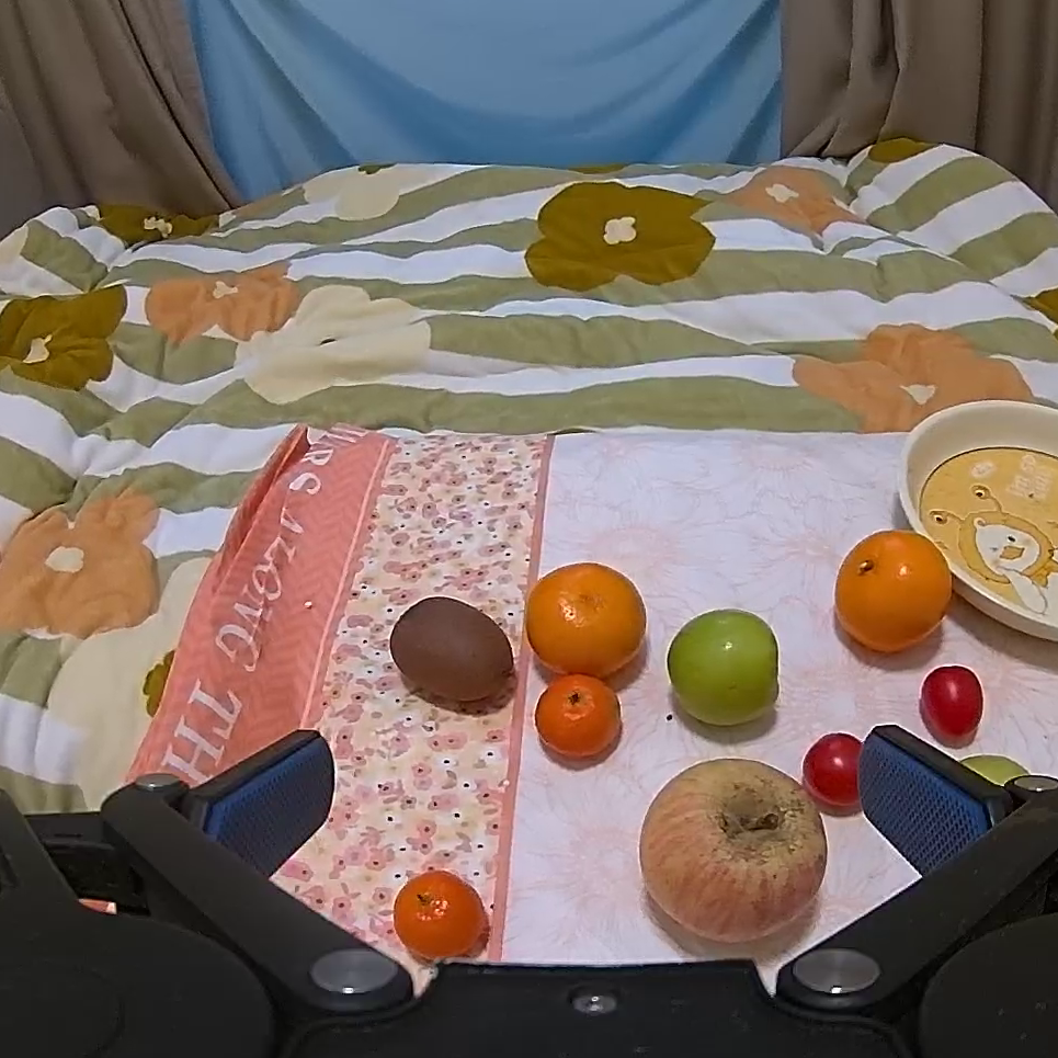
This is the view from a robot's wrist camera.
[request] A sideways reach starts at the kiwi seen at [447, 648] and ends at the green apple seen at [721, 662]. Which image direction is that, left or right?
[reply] right
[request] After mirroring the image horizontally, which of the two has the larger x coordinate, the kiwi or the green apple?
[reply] the kiwi
